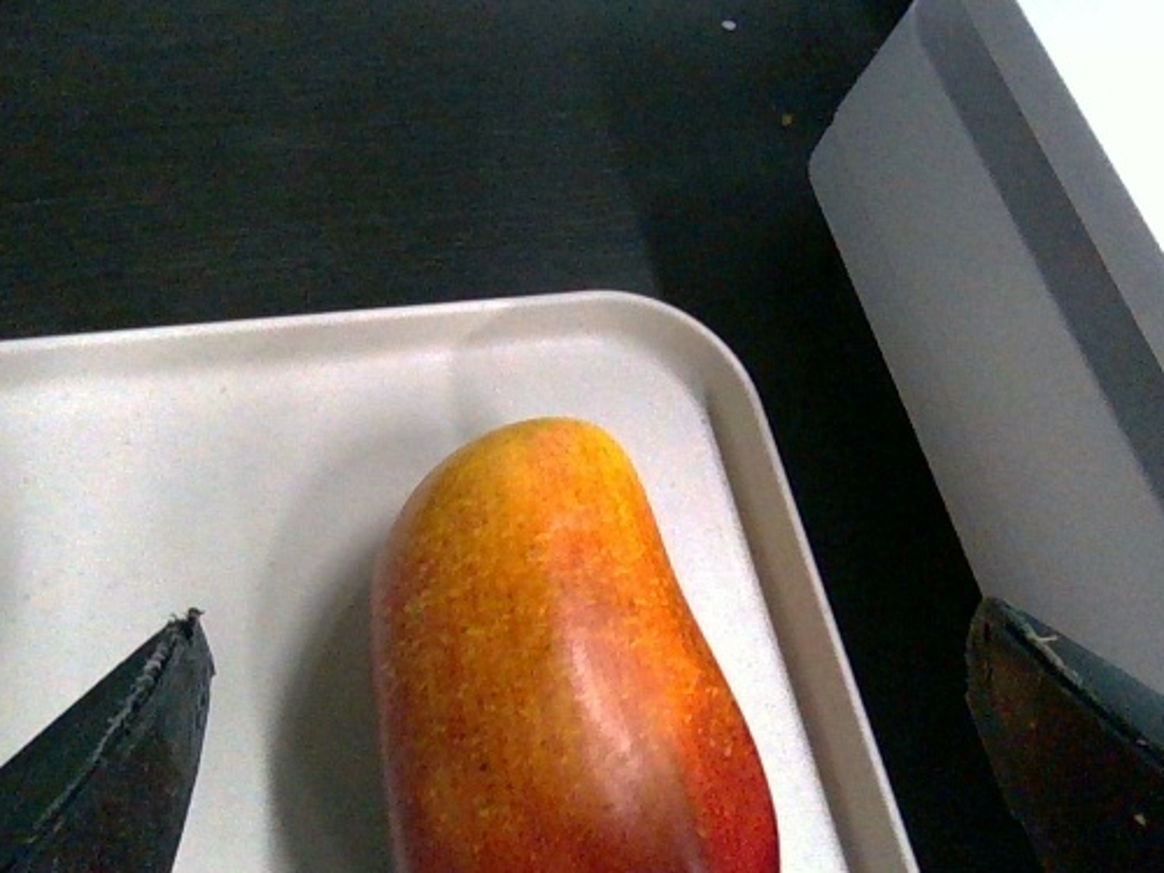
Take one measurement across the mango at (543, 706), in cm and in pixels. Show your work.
True size: about 5.3 cm
Edges: (382, 727), (726, 684)
Size in the image = sqrt((726 - 382)^2 + (727 - 684)^2) = 347 px
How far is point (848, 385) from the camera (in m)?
0.232
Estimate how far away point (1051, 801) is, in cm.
8.6
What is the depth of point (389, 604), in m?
0.150
